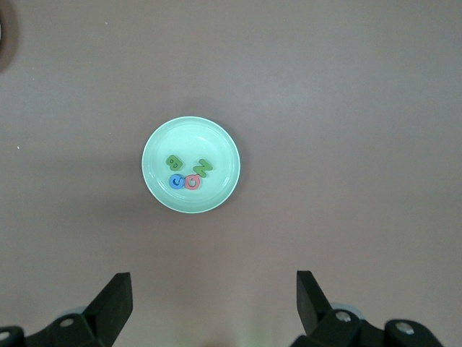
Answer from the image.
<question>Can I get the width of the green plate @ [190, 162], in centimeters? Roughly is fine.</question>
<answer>20 centimeters.</answer>
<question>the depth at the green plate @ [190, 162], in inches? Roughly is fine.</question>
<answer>23 inches.</answer>
